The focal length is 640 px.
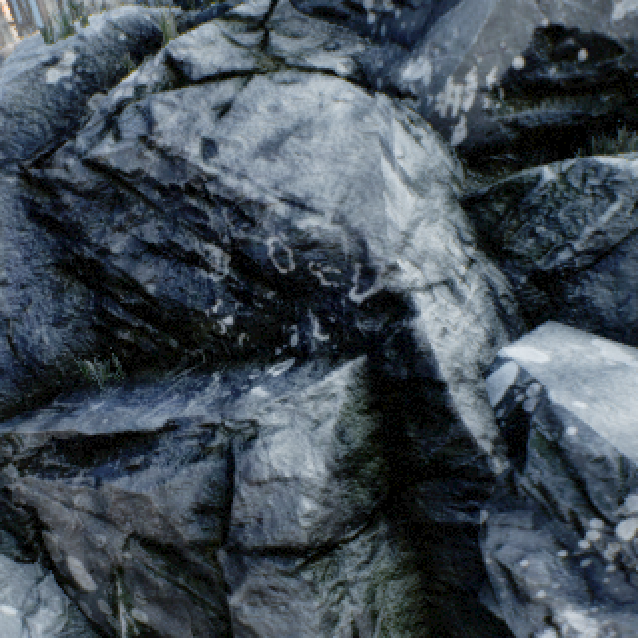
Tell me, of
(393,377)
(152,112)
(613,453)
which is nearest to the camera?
(613,453)

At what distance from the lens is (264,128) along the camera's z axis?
19.3ft

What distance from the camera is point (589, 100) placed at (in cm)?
662

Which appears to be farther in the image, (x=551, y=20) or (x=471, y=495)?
(x=551, y=20)

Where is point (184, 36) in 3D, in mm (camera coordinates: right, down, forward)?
(-1324, -2635, 6197)

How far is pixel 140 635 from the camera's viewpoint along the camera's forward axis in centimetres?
597

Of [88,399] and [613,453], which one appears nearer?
[613,453]

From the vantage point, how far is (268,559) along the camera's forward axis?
16.9 ft

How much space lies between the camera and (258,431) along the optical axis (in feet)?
16.9

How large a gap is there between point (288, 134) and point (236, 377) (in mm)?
2197

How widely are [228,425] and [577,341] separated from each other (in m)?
3.09

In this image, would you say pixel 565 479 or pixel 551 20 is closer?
pixel 565 479

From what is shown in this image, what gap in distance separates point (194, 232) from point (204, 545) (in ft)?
9.43

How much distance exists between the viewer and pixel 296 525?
16.6ft

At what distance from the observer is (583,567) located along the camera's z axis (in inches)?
206

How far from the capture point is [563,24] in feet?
20.2

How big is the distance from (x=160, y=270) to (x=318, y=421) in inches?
87.5

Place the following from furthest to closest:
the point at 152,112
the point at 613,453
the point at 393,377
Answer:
the point at 152,112, the point at 393,377, the point at 613,453

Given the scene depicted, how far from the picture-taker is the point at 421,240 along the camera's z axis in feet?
18.8

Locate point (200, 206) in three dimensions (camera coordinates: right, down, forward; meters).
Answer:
(-1.13, -1.02, 5.92)

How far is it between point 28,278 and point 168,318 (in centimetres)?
174

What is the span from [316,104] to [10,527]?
535 centimetres

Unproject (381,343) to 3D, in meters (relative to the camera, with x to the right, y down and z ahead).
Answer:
(0.48, 0.24, 5.53)
